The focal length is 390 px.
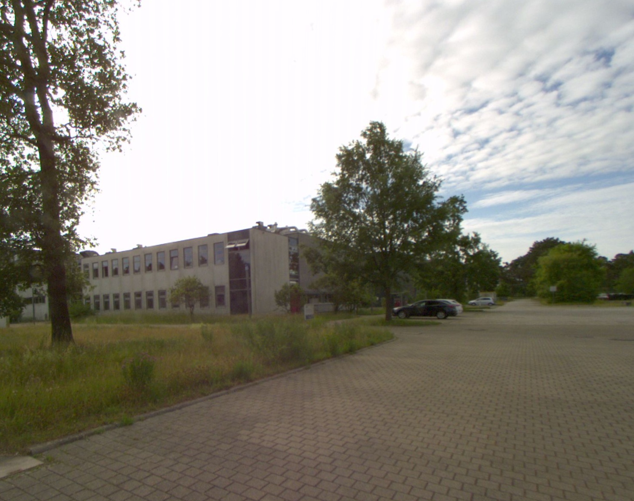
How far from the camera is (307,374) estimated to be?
8.36m

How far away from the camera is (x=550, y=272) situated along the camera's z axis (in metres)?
72.2

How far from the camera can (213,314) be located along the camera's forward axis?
3206 centimetres

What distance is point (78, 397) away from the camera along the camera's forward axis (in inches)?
181

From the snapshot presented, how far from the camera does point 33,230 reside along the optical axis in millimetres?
9826

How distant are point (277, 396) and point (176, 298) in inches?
1071

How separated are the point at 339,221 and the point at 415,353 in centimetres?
1251

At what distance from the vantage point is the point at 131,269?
132 ft

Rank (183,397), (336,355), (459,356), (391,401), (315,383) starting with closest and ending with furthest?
(183,397) < (391,401) < (315,383) < (336,355) < (459,356)

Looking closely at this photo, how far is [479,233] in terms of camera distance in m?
51.7

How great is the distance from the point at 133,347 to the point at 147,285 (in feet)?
105

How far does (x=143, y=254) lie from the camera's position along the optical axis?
39644 mm

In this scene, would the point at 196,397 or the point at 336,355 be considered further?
the point at 336,355

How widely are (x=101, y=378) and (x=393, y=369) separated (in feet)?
21.7

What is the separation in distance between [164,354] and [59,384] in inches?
127

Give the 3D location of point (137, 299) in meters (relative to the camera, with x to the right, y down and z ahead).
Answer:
(-19.71, 5.06, 39.60)

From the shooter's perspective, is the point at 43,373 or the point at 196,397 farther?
the point at 43,373

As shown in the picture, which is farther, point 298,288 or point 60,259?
point 298,288

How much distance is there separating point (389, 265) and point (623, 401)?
1721 cm

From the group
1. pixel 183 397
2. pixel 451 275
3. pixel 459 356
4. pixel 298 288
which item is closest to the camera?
pixel 183 397

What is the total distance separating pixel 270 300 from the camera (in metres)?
35.0

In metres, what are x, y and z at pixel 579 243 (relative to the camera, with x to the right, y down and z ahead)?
(43.87, -0.31, 79.61)

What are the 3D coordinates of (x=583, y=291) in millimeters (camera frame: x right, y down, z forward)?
(39580, 6967, 69252)
